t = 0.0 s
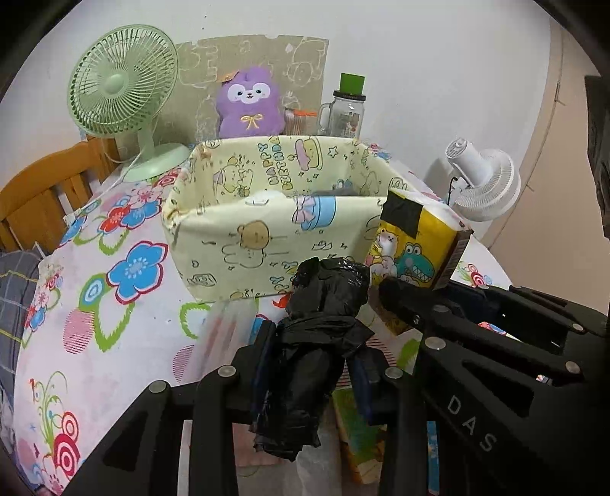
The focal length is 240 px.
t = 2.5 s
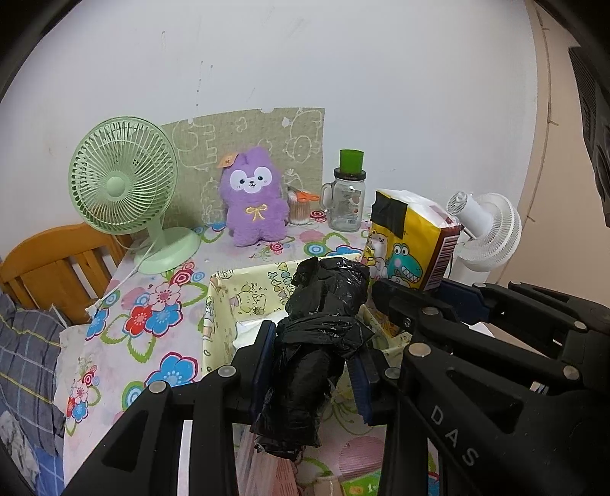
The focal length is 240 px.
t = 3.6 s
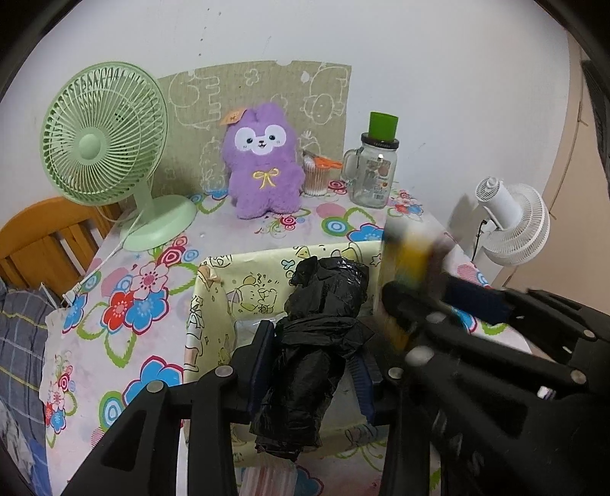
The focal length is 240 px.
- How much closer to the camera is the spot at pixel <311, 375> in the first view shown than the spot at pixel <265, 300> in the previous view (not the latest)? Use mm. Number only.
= 217
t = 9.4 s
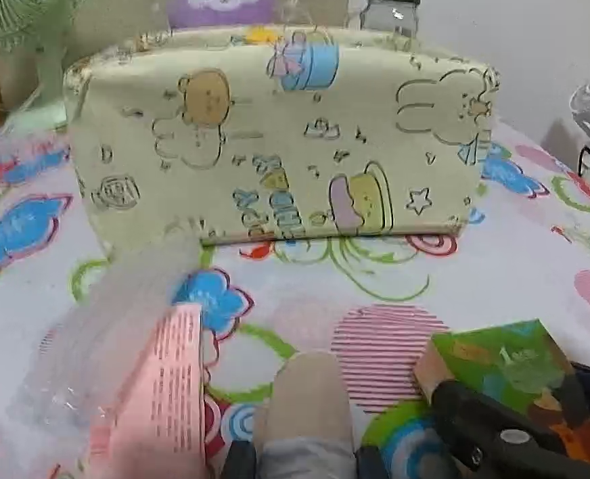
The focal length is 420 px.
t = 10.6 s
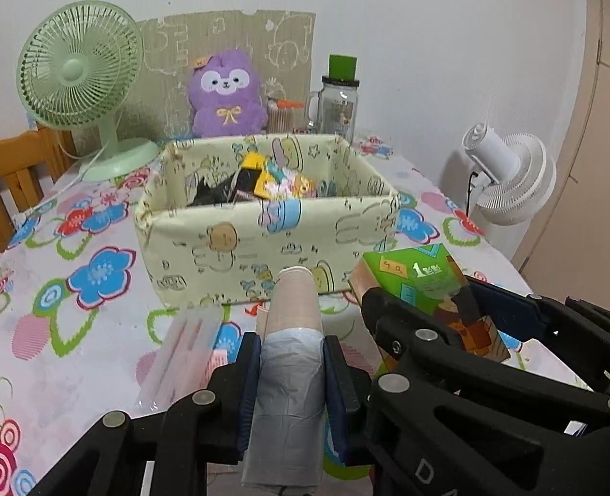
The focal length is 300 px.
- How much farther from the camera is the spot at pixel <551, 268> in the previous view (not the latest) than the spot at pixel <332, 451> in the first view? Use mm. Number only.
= 93
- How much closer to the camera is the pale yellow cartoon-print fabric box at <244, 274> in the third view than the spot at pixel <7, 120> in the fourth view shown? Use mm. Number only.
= 260
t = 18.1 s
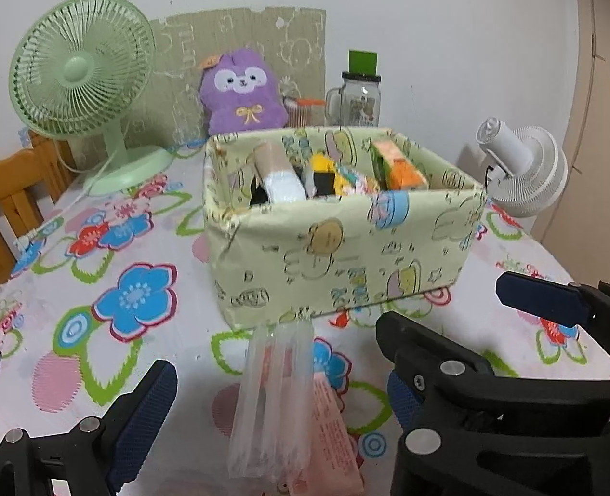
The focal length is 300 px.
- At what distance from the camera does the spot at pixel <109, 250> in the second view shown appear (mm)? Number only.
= 480
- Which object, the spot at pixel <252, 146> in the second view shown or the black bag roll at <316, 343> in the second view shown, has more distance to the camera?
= spot at pixel <252, 146> in the second view shown
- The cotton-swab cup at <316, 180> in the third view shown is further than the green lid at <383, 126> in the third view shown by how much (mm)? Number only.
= 105
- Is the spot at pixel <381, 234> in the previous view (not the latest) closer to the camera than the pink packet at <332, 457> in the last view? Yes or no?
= No.
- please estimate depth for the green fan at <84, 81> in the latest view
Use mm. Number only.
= 253
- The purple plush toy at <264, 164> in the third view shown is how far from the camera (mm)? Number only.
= 360
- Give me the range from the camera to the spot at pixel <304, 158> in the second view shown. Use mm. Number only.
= 548
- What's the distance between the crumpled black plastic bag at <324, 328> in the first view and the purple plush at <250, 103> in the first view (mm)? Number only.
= 470
